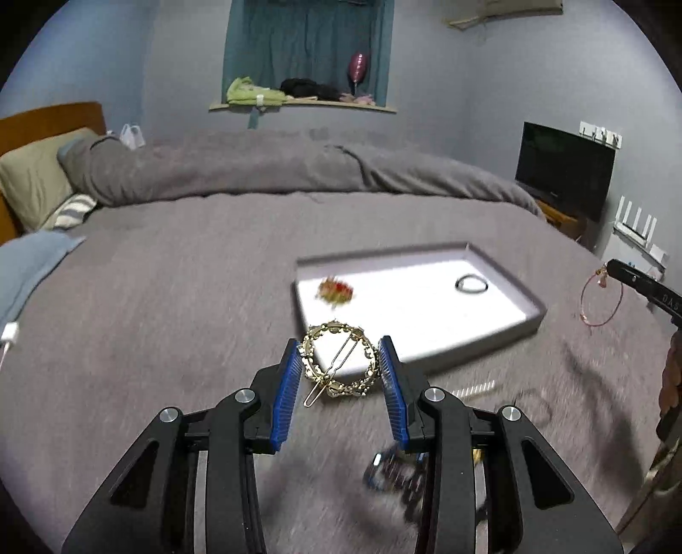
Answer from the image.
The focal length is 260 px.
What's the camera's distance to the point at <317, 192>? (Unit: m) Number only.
0.693
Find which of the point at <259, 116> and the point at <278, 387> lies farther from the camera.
point at <259, 116>
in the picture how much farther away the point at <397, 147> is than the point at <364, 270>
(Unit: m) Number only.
0.739
